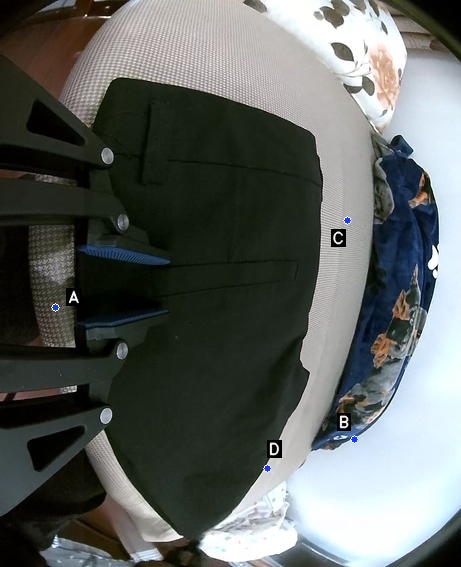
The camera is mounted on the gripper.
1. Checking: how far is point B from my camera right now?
Around 51.4 cm.
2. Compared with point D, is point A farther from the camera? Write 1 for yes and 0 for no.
0
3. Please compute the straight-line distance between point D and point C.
Around 55.1 cm.
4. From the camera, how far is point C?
Around 27.4 cm.
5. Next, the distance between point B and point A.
Around 89.1 cm.
